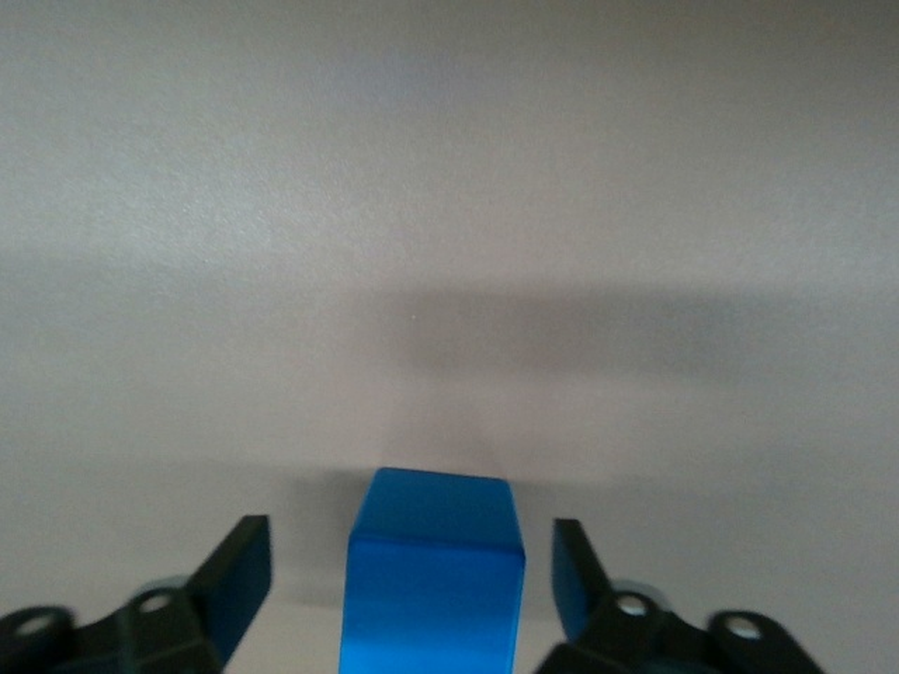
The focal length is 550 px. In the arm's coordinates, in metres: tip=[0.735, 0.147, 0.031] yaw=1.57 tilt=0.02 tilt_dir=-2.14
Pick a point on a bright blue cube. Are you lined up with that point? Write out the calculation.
Bright blue cube: at (433, 575)
Spot straight below the gripper: (417, 536)
Offset right in the image ≈ 0.005 m
Offset up in the image ≈ -0.006 m
Image right, in the arm's axes = (cos(yaw), sin(yaw)) = (cos(1.57), sin(1.57)) = (0.001, 1.000)
Image up, in the arm's axes = (-sin(yaw), cos(yaw)) = (-1.000, 0.001)
Move = offset right · image right + offset up · image up = 0.005 · (0.001, 1.000) + (-0.006) · (-1.000, 0.001) = (0.006, 0.005) m
Target = tip + move = (0.735, 0.147) + (0.006, 0.005) = (0.741, 0.152) m
Distance to move = √(0.006² + 0.005²) = 0.008 m
Lined up (within 0.02 m)? 0.008 < 0.02, so yes
